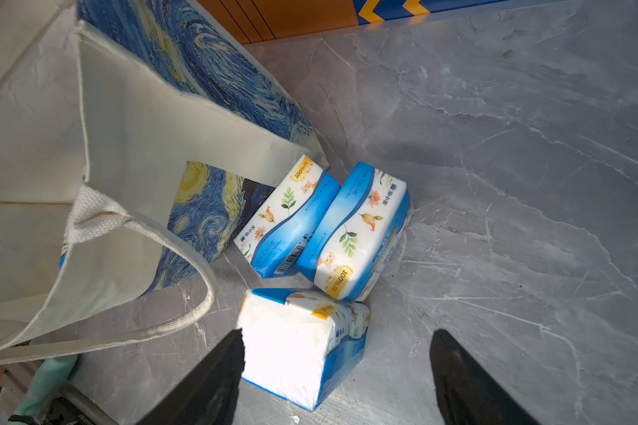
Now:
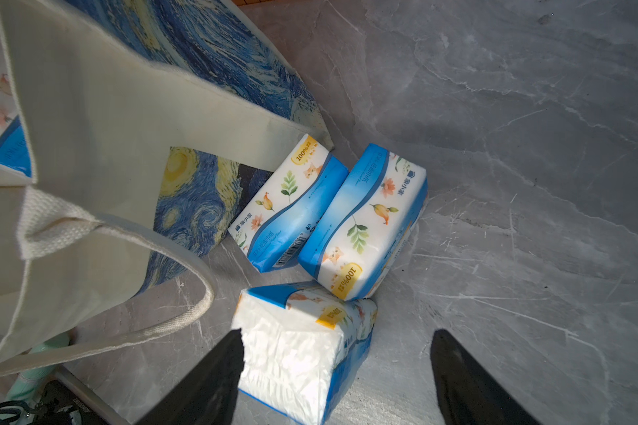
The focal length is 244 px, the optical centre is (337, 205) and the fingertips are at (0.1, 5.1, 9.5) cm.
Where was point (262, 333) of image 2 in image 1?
[264, 326]
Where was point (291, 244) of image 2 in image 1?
[290, 252]
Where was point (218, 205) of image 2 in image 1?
[223, 215]
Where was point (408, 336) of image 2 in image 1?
[399, 337]
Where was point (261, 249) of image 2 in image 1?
[264, 257]
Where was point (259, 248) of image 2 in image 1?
[261, 256]
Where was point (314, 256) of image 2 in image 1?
[310, 261]
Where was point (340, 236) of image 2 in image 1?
[333, 242]
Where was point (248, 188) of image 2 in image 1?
[251, 200]
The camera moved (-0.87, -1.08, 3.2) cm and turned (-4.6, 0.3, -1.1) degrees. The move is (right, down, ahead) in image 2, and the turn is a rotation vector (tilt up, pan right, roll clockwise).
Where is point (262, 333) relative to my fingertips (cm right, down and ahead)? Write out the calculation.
Same point in image 1: (264, 326)
Lens distortion: small
Corrected for the turn = (264, 326) rotated by (4.6, -0.3, 1.1) degrees = (263, 301)
Parallax in y = 301 − 333 = -32 px
Pixels from centre = 301 − 205 = 96 px
Depth = (focal length × move down − pixels from centre × move ahead) / parallax = (244 × (-1.08) − 96 × 3.2) / (-32) = (-263.52 − 307.2) / (-32) = -570.72 / (-32) = 17.8 cm
Right of the camera ≈ -5.5 cm
Down from the camera ≈ 8.7 cm
From the fingertips = (right, down, depth) − fingertips = (-5.5, 8.7, 17.8) − (0.1, 5.1, 9.5) = (-5.6, 3.6, 8.3) cm
Between the fingers? no
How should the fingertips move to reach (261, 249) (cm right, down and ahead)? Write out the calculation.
Same point in image 1: (264, 257)
Lens distortion: small
Corrected for the turn = (264, 257) rotated by (4.6, -0.3, 1.1) degrees = (263, 235)
Parallax in y = 235 − 249 = -14 px
Pixels from centre = 235 − 205 = 30 px
Depth = (focal length × move down − pixels from centre × move ahead) / parallax = (244 × (-1.08) − 30 × 3.2) / (-14) = (-263.52 − 96) / (-14) = -359.52 / (-14) = 25.7 cm
Right of the camera ≈ -8.0 cm
Down from the camera ≈ 4.3 cm
From the fingertips = (right, down, depth) − fingertips = (-8.0, 4.3, 25.7) − (0.1, 5.1, 9.5) = (-8.1, -0.8, 16.2) cm
Between the fingers? no
